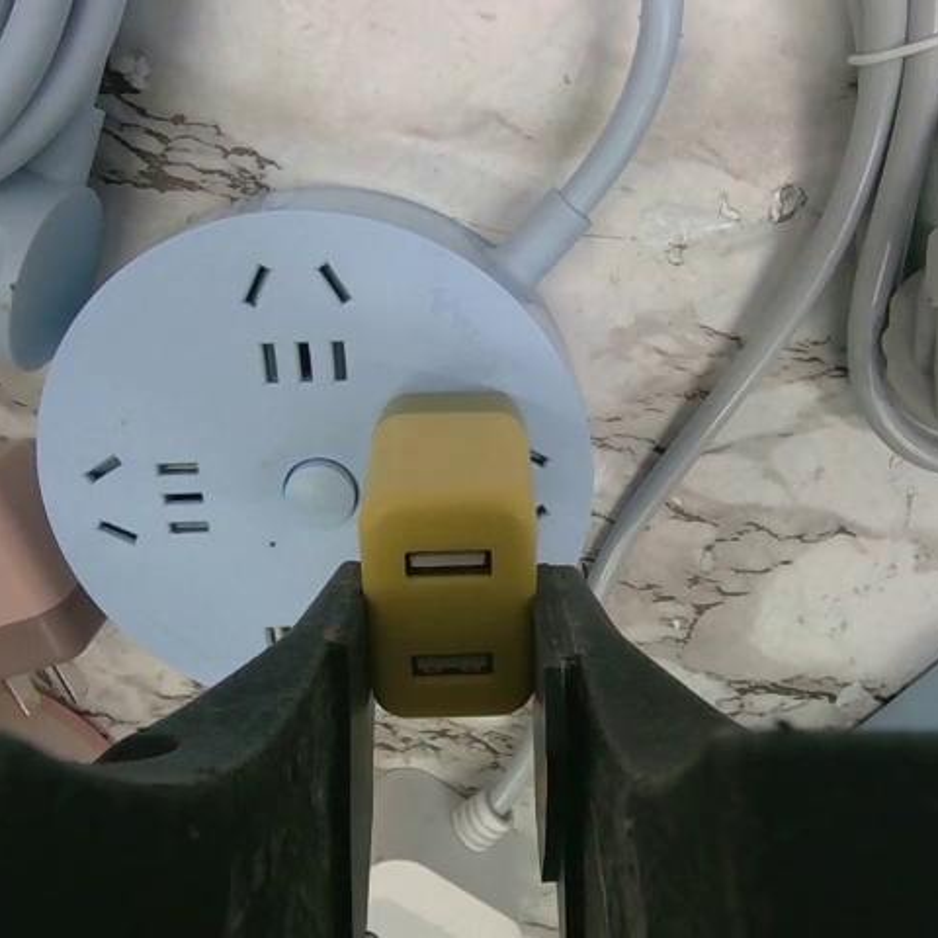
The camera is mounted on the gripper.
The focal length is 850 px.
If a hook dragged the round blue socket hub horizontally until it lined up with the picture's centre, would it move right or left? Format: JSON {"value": "right"}
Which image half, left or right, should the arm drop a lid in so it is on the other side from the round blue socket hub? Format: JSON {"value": "right"}
